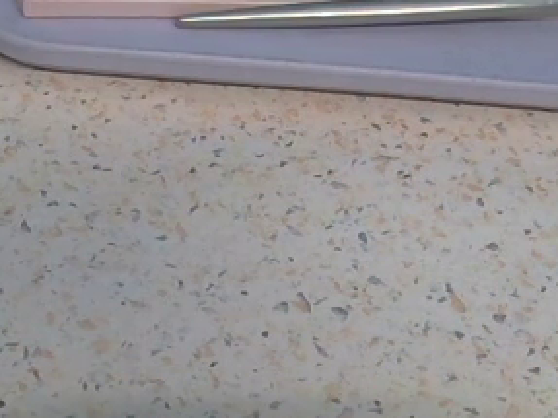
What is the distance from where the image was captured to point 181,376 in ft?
0.56

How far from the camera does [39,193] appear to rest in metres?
0.20

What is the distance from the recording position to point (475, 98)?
10.06 inches

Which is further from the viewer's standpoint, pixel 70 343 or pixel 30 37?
pixel 30 37

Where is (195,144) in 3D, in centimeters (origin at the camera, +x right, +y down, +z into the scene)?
(-2.5, -1.8, 22.2)

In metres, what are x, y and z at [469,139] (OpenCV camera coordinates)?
(0.057, -0.021, 0.246)

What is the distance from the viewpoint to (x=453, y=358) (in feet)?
0.62

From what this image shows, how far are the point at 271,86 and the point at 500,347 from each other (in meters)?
0.10

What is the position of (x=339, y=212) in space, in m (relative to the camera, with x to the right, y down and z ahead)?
(0.016, 0.001, 0.215)

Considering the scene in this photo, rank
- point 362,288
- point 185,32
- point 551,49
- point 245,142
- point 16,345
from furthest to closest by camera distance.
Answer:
point 551,49 > point 185,32 > point 245,142 > point 362,288 > point 16,345

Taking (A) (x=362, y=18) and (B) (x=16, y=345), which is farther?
(A) (x=362, y=18)

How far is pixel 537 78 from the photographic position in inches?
10.56

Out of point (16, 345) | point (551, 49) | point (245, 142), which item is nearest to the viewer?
point (16, 345)

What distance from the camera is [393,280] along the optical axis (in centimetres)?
20.3

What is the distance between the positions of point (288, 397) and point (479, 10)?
0.16m

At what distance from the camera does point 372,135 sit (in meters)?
0.24

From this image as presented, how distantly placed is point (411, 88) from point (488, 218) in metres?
0.05

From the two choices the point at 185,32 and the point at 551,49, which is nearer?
the point at 185,32

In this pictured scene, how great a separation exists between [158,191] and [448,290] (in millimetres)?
81

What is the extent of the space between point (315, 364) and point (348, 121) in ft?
0.29

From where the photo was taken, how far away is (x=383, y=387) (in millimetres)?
181

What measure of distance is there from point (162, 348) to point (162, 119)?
0.260 ft

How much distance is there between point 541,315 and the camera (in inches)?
8.08
